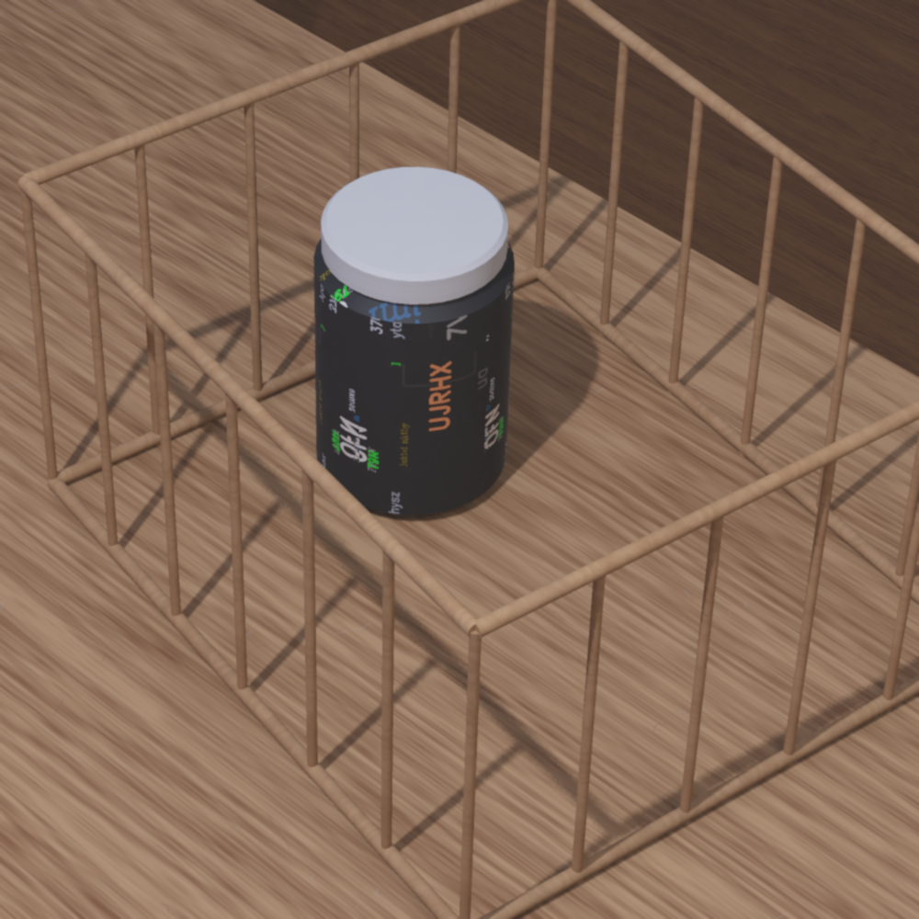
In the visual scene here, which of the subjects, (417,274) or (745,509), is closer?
(417,274)

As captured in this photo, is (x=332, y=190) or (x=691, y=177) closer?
(x=691, y=177)

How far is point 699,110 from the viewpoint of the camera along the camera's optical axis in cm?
113.5

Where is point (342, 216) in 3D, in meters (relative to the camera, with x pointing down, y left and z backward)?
(-0.094, 0.045, -1.114)

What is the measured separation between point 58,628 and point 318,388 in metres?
0.141

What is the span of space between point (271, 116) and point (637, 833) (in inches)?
18.79

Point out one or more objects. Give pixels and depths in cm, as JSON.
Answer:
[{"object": "jar", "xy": [413, 339], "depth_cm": 110.3}]

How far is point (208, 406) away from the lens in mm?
1211

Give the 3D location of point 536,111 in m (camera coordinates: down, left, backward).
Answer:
(-0.355, -0.078, -2.952)

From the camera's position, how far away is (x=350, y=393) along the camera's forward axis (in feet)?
3.714

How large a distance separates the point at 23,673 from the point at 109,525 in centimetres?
7.2

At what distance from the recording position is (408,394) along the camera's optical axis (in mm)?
1121

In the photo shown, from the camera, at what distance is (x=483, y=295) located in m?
1.107

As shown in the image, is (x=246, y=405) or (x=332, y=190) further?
(x=332, y=190)

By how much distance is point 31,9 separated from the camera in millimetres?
1444

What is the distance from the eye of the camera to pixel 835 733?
3.545ft

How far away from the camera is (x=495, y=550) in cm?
115.9

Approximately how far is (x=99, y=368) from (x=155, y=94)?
33.8 cm
